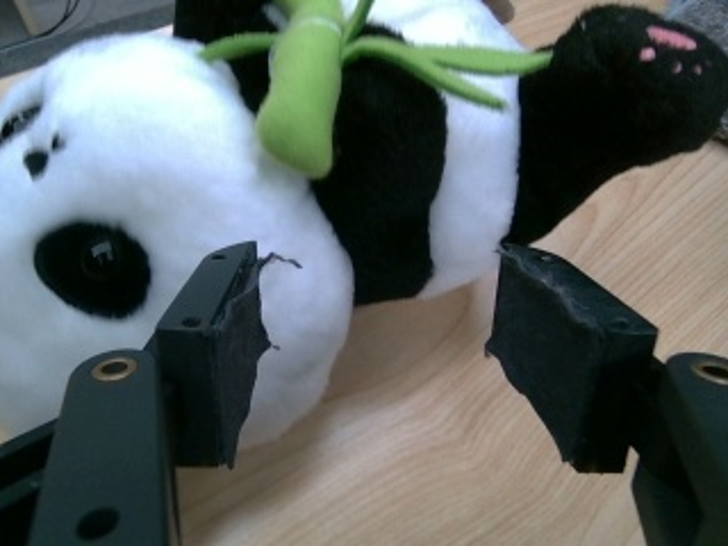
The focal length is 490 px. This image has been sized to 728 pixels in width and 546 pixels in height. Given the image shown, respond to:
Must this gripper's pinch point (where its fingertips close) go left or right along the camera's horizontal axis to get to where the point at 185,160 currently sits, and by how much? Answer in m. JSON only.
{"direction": "left", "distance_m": 0.047}

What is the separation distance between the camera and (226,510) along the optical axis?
0.166 meters

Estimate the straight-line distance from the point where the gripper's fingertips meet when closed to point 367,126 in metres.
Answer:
0.054

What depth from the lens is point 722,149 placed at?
302mm

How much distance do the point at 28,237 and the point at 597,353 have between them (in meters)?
0.129

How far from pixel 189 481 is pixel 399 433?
0.078m

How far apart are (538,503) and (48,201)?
0.611ft

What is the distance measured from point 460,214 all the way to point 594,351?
0.085 m

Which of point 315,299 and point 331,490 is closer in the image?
point 315,299

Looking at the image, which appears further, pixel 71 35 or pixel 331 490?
pixel 71 35

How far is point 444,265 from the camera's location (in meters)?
0.164

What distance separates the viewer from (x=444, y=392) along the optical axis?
20.0 centimetres

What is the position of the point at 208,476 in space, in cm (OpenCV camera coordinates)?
(-5.5, 7.2, 17.1)

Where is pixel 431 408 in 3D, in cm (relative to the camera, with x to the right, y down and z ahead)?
(2.6, 5.3, 19.6)

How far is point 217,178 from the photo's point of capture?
0.402ft

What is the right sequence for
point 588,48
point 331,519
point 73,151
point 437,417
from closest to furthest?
point 73,151 → point 588,48 → point 331,519 → point 437,417

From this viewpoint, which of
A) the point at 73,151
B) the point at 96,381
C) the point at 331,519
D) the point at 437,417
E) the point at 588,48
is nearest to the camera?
the point at 96,381

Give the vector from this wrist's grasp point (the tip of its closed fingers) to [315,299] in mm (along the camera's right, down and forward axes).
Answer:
(-16, 1, 26)

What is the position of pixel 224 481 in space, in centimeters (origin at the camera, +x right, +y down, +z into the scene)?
(-5.0, 7.4, 17.1)

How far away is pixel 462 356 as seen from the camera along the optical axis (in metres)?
0.209

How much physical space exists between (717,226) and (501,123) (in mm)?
189

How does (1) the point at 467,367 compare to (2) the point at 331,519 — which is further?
(1) the point at 467,367

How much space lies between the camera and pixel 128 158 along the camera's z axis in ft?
0.382

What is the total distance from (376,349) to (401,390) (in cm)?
2.0

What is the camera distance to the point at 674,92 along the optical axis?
0.430 feet

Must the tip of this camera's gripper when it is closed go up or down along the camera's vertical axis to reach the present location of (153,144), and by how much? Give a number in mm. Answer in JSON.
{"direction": "up", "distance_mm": 38}

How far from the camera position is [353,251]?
0.153 metres
